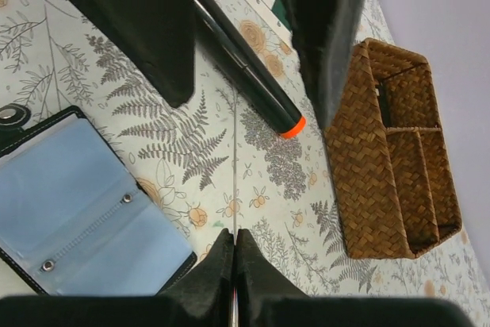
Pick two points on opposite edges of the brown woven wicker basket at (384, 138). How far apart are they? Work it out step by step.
True size ≈ 24.8 cm
Edge pixels: (365, 40), (408, 257)
Apparent size = √((408 - 365)² + (257 - 40)²) = 221 px
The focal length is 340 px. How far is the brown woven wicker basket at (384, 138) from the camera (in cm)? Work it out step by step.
Distance = focal length × true size / apparent size = 340 × 24.8 / 221 = 38.2 cm
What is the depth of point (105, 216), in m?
0.250
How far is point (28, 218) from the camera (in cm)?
21.9
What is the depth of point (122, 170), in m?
0.262
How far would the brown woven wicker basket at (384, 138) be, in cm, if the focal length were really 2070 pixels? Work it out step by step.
Distance = focal length × true size / apparent size = 2070 × 24.8 / 221 = 232.3 cm
